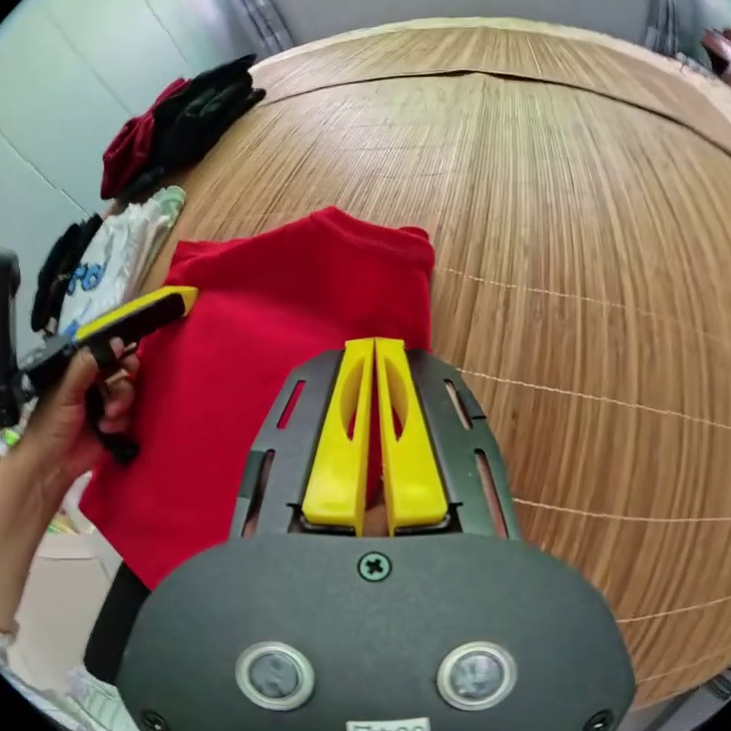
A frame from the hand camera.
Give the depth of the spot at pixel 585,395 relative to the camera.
approx. 13.6 cm
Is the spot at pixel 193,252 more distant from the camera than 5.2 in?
yes
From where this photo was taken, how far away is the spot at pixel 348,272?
approx. 18.2 cm
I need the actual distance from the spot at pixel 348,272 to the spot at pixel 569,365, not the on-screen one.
approx. 15.8 cm
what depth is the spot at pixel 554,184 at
approx. 18.3 cm
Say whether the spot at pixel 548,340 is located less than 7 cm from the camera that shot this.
no
